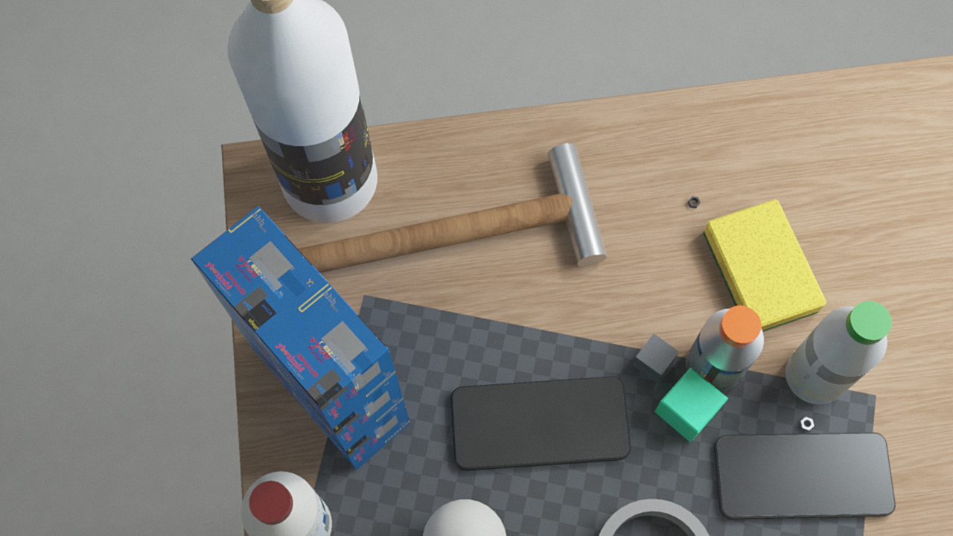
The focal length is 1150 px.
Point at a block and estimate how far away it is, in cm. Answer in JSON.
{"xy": [690, 404], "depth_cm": 93.7}
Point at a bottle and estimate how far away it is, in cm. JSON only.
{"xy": [839, 352], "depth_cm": 87.0}
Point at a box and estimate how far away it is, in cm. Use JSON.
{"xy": [306, 335], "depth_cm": 76.9}
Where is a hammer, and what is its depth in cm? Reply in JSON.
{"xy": [482, 224], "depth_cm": 101.1}
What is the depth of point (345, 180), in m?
0.973
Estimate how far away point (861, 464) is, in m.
0.949
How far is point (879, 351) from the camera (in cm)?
86.9
